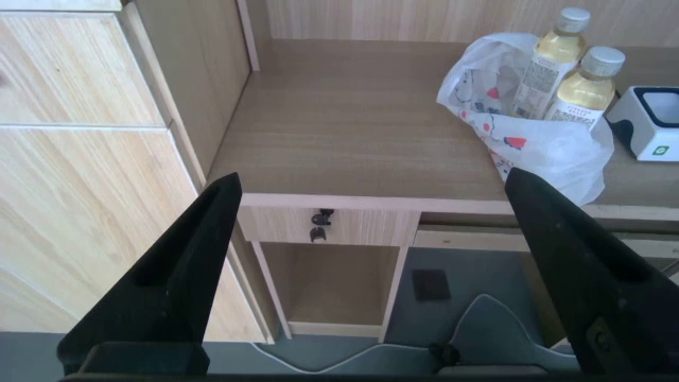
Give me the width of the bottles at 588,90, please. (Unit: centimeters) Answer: My estimate is 5.7 centimeters.
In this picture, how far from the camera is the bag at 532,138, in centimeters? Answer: Roughly 42.8 centimeters from the viewpoint.
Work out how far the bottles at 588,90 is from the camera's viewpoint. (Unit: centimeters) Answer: That's 41.3 centimeters.
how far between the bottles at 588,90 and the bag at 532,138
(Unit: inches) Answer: Approximately 3.3 inches.
